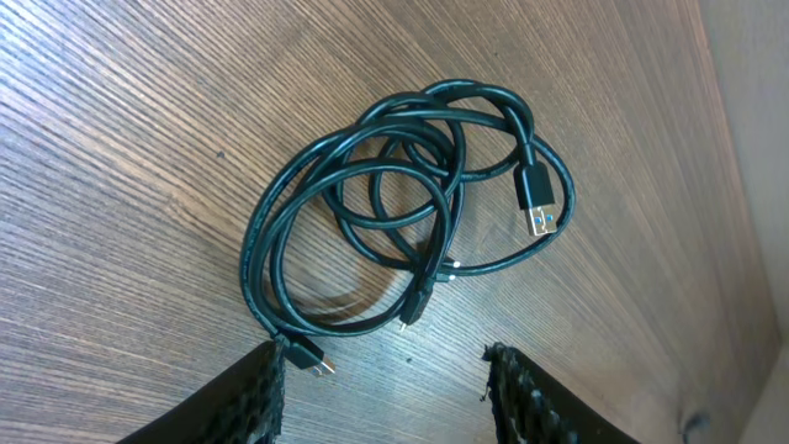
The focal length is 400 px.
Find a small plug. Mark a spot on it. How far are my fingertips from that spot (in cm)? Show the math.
Where the fingertips would meet: pixel (391, 364), depth ≈ 9.5 cm
Small plug: pixel (533, 179), depth ≈ 17.4 cm
Forward = object depth - fingertip depth = 17.4 - 9.5 = 7.9 cm
Right of the fingertips ≈ 6.1 cm
Down from the fingertips ≈ -5.3 cm
Distance = √(forward² + right² + down²) = √(7.9² + 6.1² + (-5.3)²) = 11.3 cm
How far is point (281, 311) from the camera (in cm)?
18.4
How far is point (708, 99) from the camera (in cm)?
39.6
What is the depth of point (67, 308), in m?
0.149
